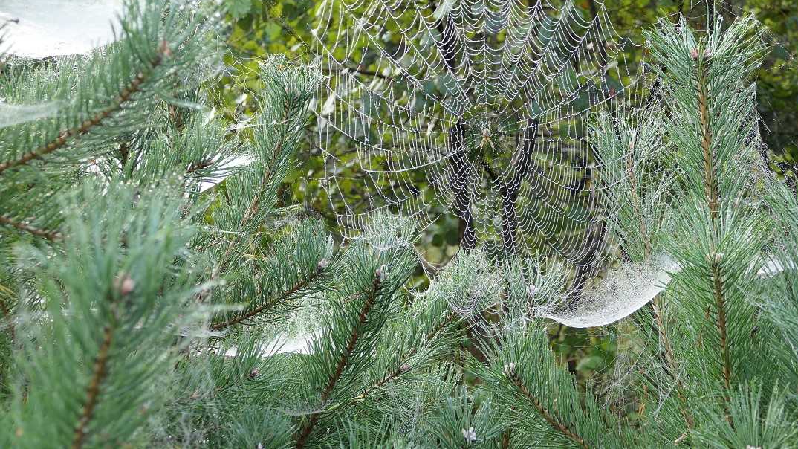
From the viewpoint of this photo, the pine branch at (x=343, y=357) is 954 mm away.
